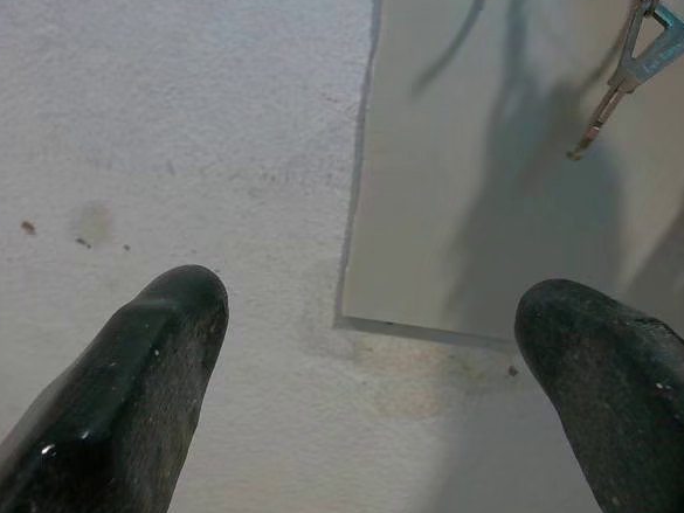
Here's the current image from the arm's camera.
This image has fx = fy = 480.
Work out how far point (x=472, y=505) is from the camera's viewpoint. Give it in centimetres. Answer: Point (x=472, y=505) sits 26.0 centimeters from the camera.
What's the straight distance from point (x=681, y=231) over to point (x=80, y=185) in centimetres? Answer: Measured in 3D, the distance from point (x=681, y=231) to point (x=80, y=185) is 29.8 centimeters.
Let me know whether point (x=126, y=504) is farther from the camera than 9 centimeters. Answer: no
